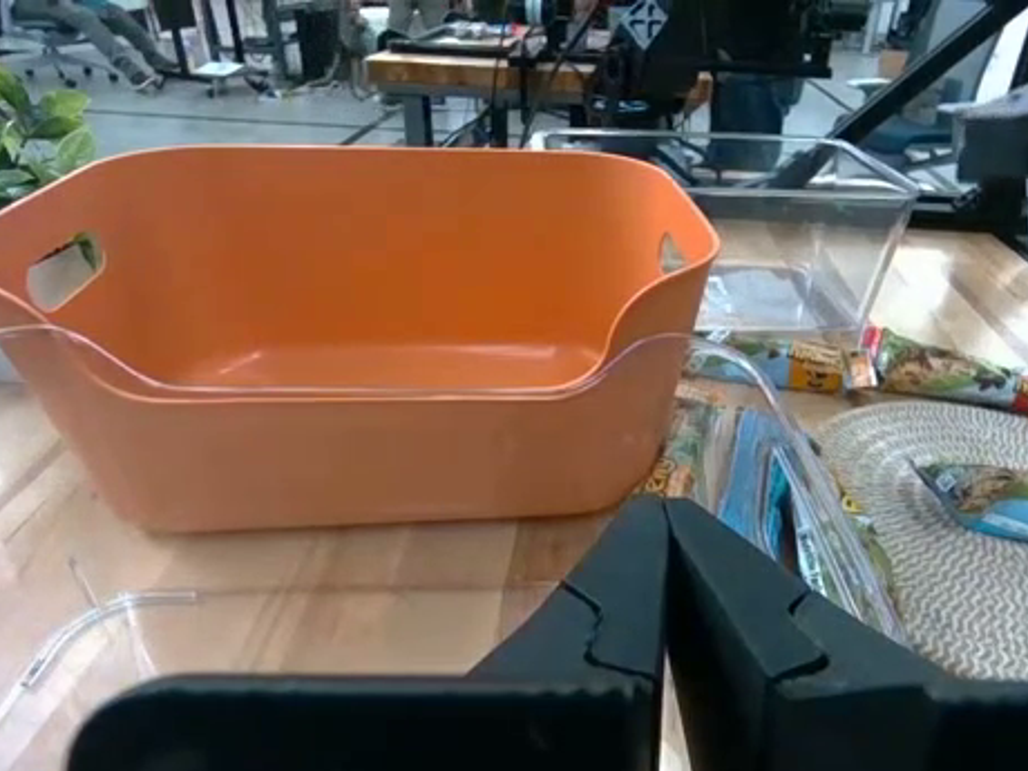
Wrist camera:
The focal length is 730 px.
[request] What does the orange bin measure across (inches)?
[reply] 9
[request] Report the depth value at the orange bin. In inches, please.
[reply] 17
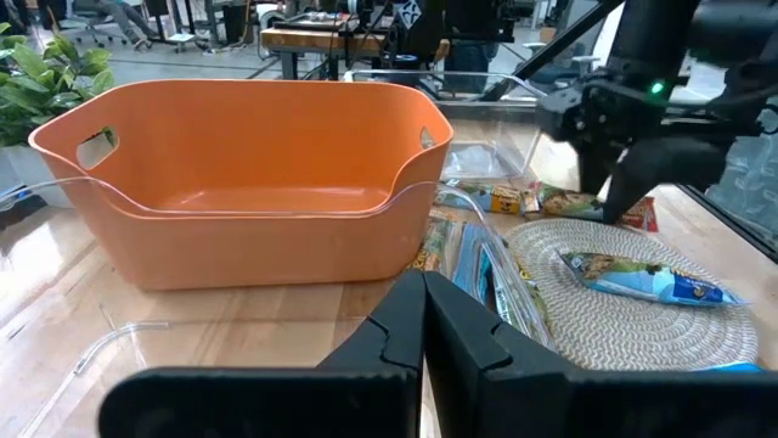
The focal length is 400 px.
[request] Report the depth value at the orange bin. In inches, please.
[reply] 17
